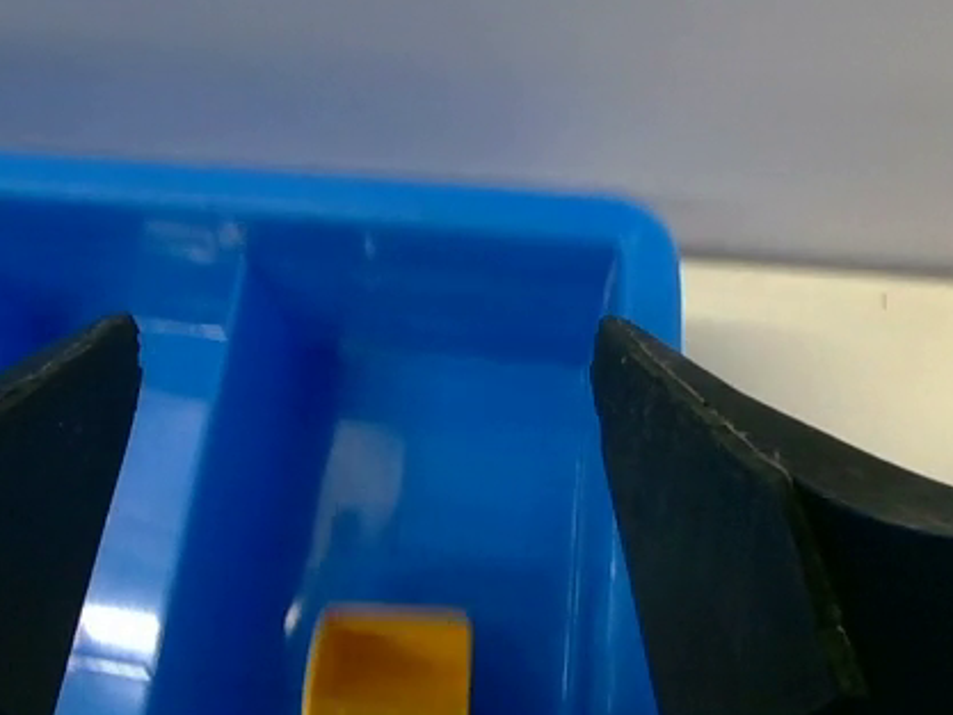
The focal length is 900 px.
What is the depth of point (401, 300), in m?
0.212
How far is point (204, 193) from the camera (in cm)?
18.4
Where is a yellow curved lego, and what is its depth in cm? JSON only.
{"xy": [387, 679], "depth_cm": 17.9}
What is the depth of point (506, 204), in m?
0.176
